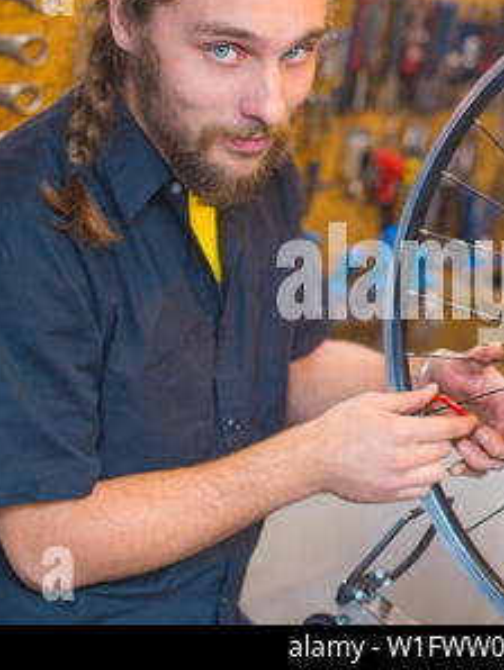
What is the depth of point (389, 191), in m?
2.898
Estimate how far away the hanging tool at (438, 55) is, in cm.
295.1
